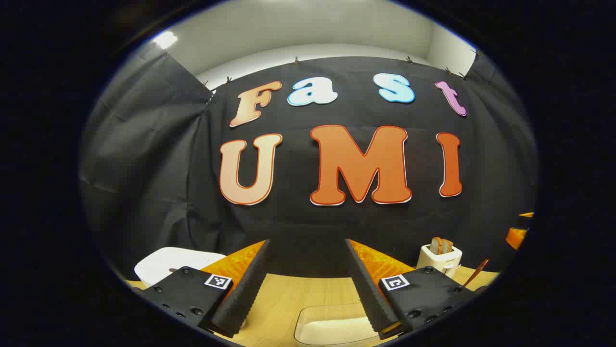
| estimated 3D distance, point <314, 141> to point <194, 151> | 30.3 inches |
| depth at point <432, 227> | 16.6 inches |
| point <396, 131> camera range | 18.9 inches |
| point <252, 174> distance from point <359, 234> | 18.7 inches |
| point <194, 151> depth estimate | 30.0 inches |
| point <315, 100> distance to camera | 24.4 inches |
| point <359, 234> camera depth | 18.5 inches |
| sensor-to-point <252, 174> distance | 23.1 inches |
